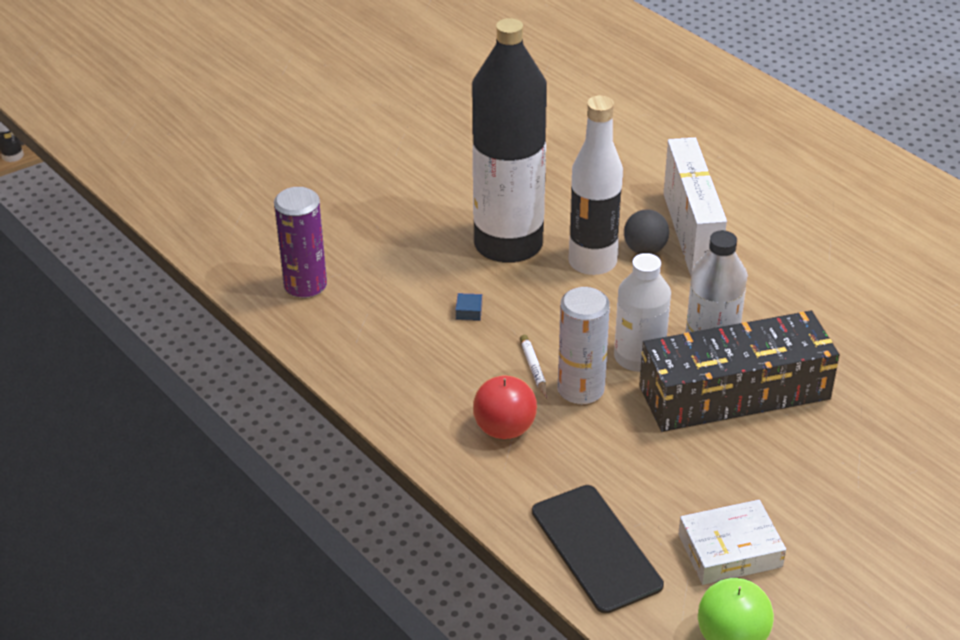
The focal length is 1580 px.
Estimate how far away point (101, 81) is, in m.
2.27
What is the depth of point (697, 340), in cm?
174.2
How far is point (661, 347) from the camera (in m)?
1.73
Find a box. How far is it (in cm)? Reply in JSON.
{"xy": [731, 542], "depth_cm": 158.0}
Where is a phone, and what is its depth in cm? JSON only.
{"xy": [597, 549], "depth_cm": 160.1}
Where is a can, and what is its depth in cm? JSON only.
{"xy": [583, 345], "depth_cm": 170.4}
